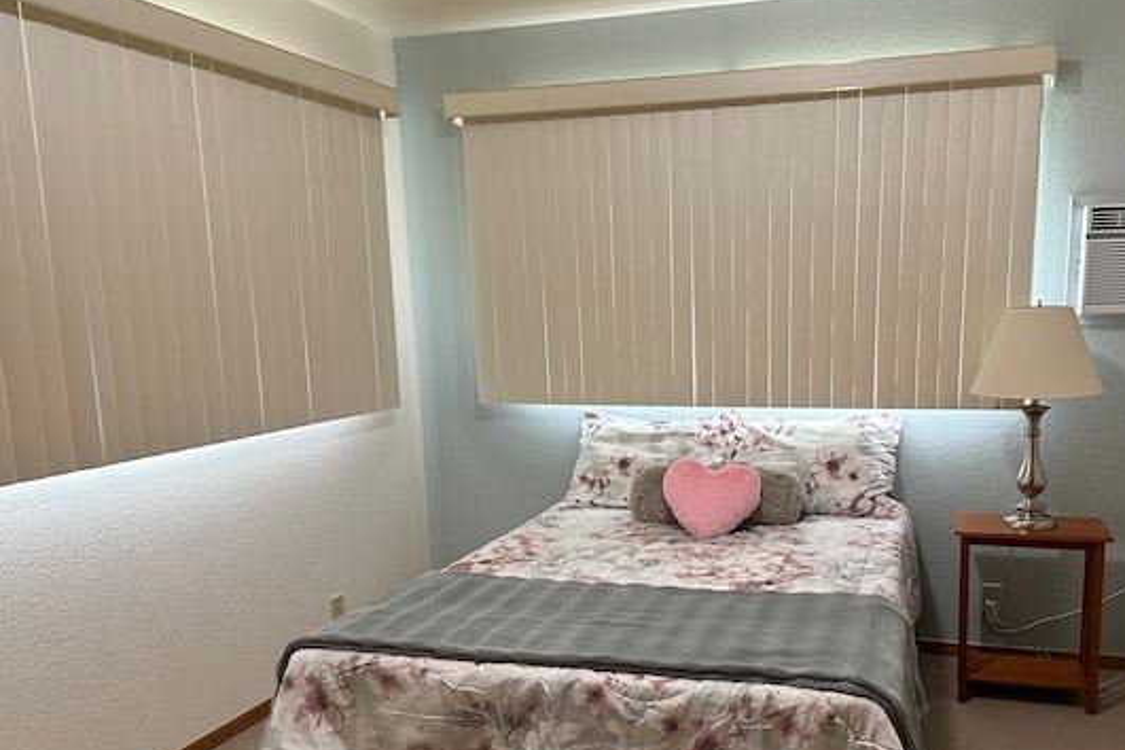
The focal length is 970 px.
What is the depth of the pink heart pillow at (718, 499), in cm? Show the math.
Opposite edges: (663, 497), (761, 497)
Real size: about 31.7 cm
Apparent size = 761 - 663 = 98 px
Depth = focal length * real size / apparent size = 970 * 31.7 / 98 = 313.8 cm
